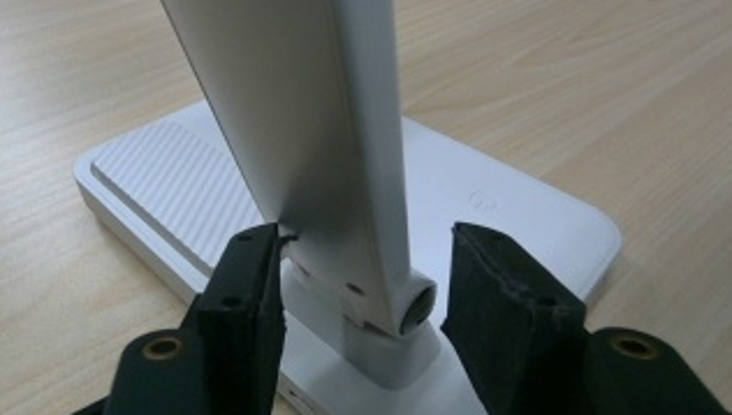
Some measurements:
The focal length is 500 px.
### So how far away from us is the spot at [84, 66] in this picture?
0.275 m

### So how far away from us is the spot at [408, 100] in this picture?
0.259 m

### So how far away from us is the spot at [244, 388] in this picture?
0.069 m

### So how far away from us is the spot at [45, 1] in this picture?
0.341 m

### So how far away from us is the spot at [230, 77] in this picture?
0.066 m

### So how far away from us is the spot at [357, 193] in this picture?
0.065 m

